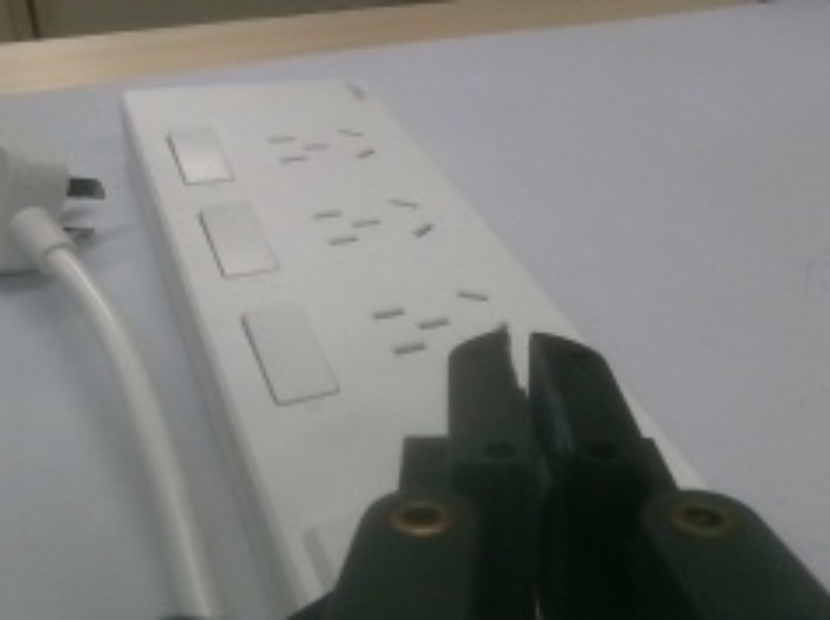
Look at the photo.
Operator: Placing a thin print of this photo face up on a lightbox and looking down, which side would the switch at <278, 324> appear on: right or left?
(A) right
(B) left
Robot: B
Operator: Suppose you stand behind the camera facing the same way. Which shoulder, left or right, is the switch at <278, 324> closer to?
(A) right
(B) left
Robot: B
